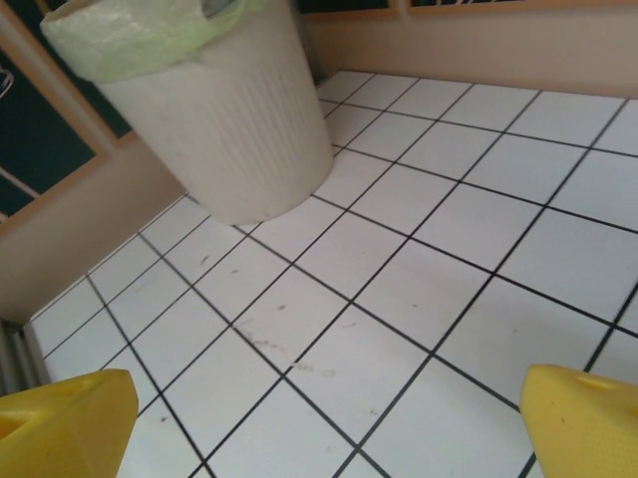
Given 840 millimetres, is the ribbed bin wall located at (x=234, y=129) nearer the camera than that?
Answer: yes
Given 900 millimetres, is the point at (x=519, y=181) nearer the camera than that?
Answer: yes
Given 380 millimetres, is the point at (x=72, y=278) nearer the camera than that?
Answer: no
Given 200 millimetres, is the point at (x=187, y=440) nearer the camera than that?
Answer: no
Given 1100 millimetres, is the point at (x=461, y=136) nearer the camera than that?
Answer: yes
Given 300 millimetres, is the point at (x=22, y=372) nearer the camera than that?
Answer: no
